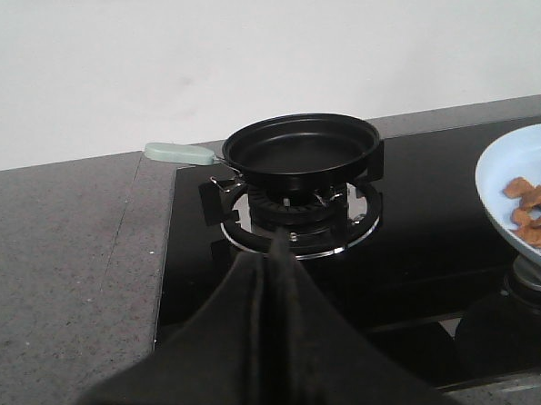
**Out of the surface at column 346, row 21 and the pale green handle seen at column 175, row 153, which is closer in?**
The pale green handle seen at column 175, row 153.

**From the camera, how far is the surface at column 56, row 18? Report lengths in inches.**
24 in.

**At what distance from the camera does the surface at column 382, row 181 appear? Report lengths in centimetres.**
55 cm.

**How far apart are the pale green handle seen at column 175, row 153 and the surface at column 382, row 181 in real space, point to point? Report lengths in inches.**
11 in.

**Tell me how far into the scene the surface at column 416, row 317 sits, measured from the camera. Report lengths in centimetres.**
36 cm.

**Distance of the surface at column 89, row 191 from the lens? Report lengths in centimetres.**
62 cm.

